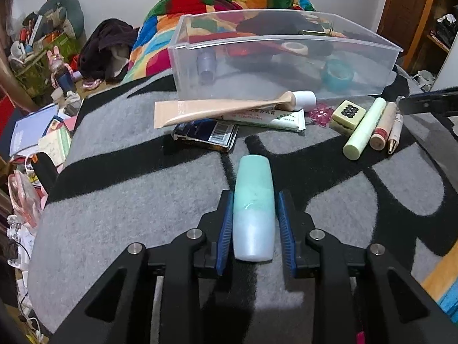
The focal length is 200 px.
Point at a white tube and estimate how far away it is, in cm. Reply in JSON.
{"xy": [274, 119], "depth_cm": 17.1}
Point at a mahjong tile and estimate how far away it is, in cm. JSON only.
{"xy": [348, 113], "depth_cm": 17.1}
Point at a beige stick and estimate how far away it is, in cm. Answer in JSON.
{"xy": [384, 126], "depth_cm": 16.2}
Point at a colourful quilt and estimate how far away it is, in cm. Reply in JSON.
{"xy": [225, 0], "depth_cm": 67.5}
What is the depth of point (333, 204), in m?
0.13
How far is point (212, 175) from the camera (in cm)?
14.2
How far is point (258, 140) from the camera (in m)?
0.17
